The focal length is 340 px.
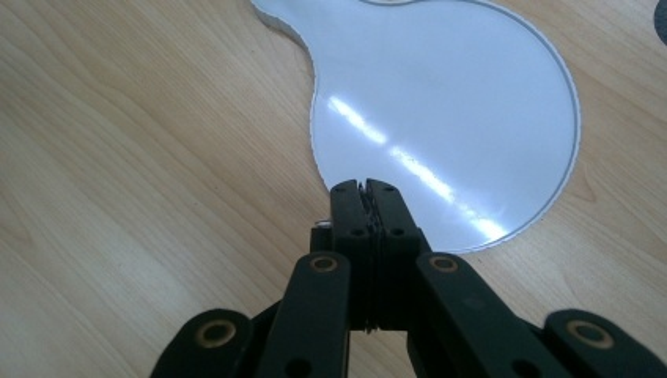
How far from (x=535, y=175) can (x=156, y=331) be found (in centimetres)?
27.5

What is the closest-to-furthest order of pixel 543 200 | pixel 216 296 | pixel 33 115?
pixel 543 200, pixel 216 296, pixel 33 115

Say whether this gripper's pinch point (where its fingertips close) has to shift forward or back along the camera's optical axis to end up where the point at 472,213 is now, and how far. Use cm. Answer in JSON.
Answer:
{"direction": "forward", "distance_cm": 10.1}

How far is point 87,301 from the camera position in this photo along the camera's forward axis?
0.810ft

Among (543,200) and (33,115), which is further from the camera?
(33,115)

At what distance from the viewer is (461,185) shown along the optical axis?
0.216 meters

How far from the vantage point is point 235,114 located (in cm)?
24.6

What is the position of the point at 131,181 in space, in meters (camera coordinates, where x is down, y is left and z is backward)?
(-0.005, 0.148, -0.250)

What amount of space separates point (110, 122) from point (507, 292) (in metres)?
0.305

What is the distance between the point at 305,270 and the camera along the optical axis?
71mm

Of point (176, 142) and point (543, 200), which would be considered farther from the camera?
point (176, 142)

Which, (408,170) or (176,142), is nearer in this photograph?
(408,170)

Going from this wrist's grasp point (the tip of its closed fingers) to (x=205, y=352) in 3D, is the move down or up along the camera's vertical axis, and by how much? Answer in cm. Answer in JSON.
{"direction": "down", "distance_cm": 1.8}

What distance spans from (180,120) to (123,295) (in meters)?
0.133

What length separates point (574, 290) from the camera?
216 mm

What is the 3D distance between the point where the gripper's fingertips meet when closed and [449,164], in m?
0.126

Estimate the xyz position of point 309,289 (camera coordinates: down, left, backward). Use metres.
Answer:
(0.019, 0.004, -0.064)

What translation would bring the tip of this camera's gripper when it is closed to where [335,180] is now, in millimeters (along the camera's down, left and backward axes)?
(-12, 7, -110)

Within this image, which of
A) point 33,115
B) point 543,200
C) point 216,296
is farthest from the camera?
point 33,115

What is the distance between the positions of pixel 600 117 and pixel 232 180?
0.823 feet

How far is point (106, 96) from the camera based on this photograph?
10.10 inches

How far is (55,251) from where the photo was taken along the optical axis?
0.827 ft

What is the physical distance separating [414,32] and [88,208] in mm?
265

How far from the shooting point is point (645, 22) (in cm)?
22.4

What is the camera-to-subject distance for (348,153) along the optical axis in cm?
22.3

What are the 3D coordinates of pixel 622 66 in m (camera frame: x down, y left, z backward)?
(-0.080, -0.190, -0.223)

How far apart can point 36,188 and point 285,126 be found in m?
0.196
